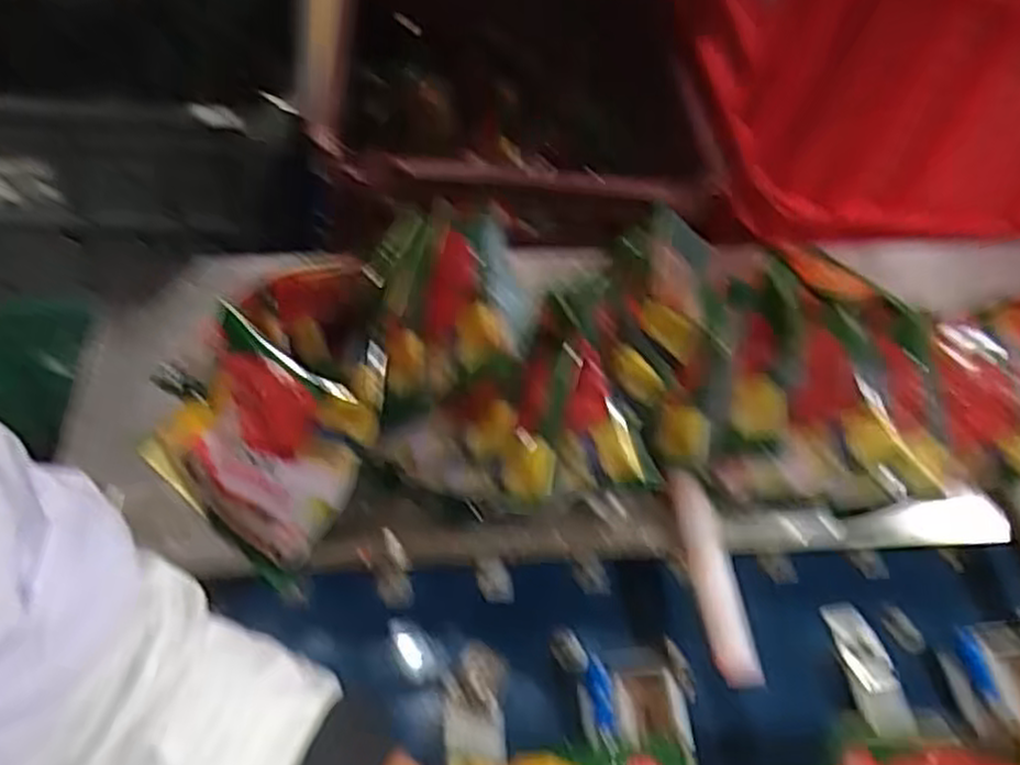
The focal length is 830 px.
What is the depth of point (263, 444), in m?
0.484
